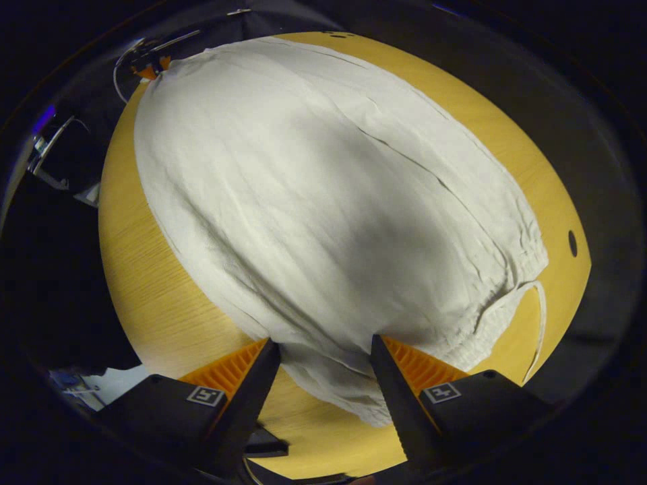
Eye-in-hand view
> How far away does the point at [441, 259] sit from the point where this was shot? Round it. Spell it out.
fifteen centimetres
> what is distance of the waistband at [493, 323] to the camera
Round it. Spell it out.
fourteen centimetres
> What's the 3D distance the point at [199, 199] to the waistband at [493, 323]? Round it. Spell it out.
twenty-eight centimetres
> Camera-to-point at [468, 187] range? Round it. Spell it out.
seventeen centimetres
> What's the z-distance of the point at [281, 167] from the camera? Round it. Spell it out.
fifteen centimetres
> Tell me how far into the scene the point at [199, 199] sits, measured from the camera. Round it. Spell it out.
fourteen centimetres
